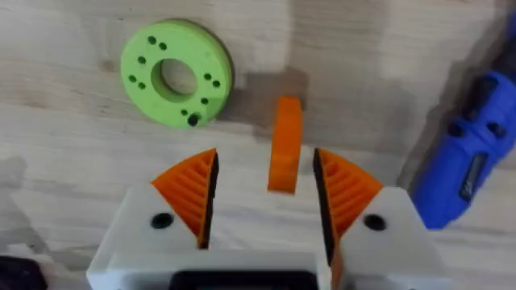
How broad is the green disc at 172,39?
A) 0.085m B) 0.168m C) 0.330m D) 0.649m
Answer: A
